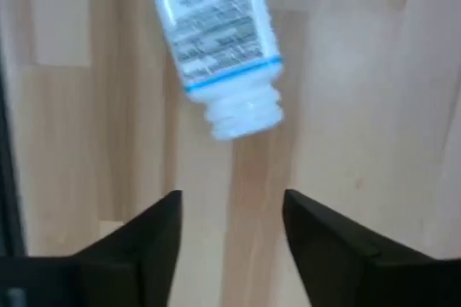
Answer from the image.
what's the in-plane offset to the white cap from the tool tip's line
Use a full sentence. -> To line the gripper up with the white cap, it should move 7 millimeters to the right and 30 millimeters up.
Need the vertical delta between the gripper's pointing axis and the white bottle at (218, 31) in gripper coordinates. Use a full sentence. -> The vertical component of the white bottle's offset from the gripper axis, in the wrist image, is 65 millimeters up.
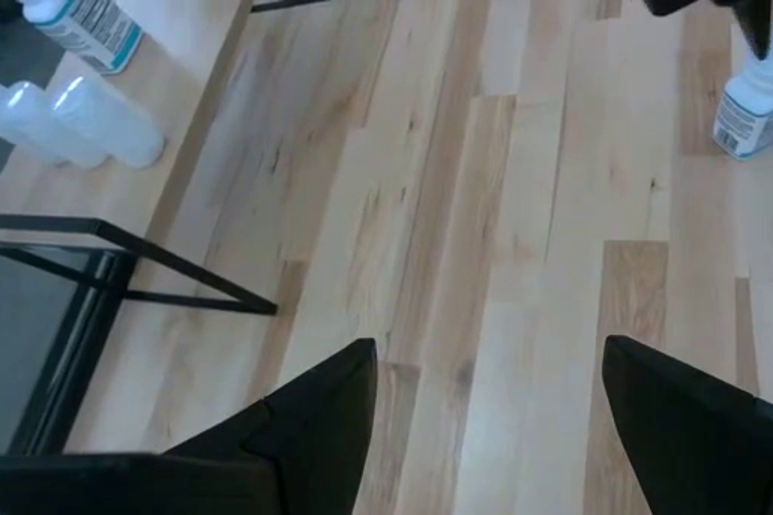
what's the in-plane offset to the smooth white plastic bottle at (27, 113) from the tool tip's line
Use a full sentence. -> To line the gripper up with the smooth white plastic bottle at (27, 113), it should move 292 millimeters to the left and 47 millimeters up.
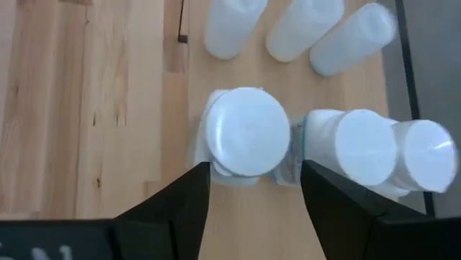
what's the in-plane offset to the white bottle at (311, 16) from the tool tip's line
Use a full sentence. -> To line the gripper up with the white bottle at (311, 16), it should move 42 millimeters to the right and 73 millimeters up.
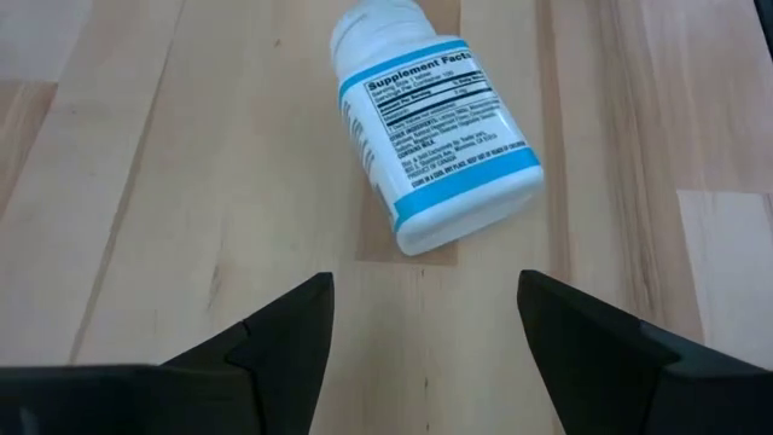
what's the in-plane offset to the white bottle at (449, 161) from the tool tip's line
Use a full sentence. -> To line the gripper up with the white bottle, it should move 7 millimeters to the right and 33 millimeters up.
